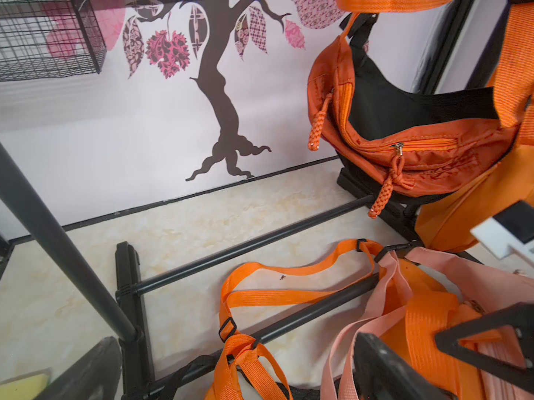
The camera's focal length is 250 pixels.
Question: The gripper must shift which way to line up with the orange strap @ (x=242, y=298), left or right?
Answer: Right.

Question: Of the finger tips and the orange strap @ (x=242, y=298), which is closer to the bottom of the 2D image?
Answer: The finger tips.

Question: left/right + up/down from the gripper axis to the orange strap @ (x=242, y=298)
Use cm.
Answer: Right 1.5 centimetres, down 22.6 centimetres.

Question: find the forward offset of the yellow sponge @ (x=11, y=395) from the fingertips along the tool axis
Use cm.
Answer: 13.2 centimetres.

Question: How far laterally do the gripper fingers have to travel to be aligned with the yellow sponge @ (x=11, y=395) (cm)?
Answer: Left 30.2 centimetres.

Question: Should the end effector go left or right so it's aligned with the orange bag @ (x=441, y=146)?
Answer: Right.

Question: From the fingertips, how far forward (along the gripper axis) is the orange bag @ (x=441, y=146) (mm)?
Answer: 264 millimetres.

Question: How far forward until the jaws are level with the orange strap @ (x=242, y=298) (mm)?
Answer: 252 millimetres.

